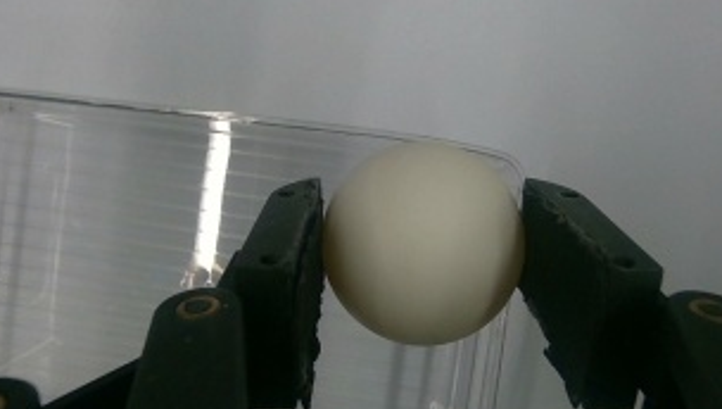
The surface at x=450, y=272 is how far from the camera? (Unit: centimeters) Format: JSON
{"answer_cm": 8.0}
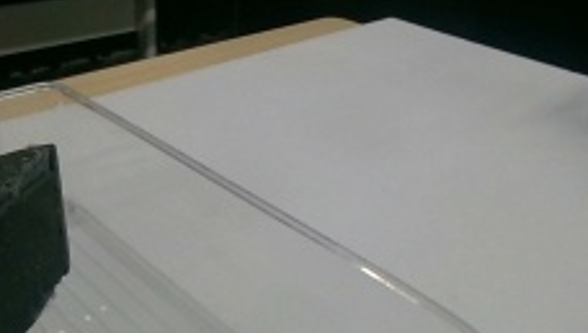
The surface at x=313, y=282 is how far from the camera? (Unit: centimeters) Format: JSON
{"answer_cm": 30.7}
